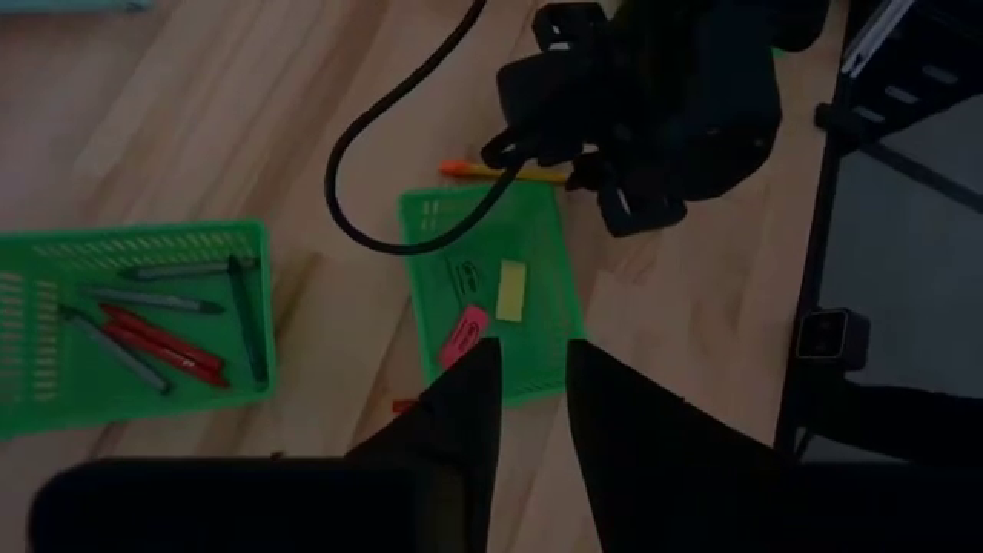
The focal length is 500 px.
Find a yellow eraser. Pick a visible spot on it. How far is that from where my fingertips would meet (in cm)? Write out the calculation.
Where the fingertips would meet: pixel (540, 368), depth: about 11.0 cm
Yellow eraser: pixel (513, 268), depth: about 40.0 cm
Ahead = object depth - fingertip depth = 40.0 - 11.0 = 29.0 cm
Right of the fingertips: about 0.5 cm
Down from the fingertips: about -2.9 cm
Distance = sqrt(ahead^2 + right^2 + down^2) = sqrt(29.0^2 + 0.5^2 + (-2.9)^2) = 29.1 cm
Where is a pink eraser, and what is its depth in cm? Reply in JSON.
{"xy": [472, 323], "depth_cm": 37.9}
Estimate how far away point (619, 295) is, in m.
0.42
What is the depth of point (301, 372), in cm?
35.5
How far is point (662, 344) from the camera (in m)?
0.42
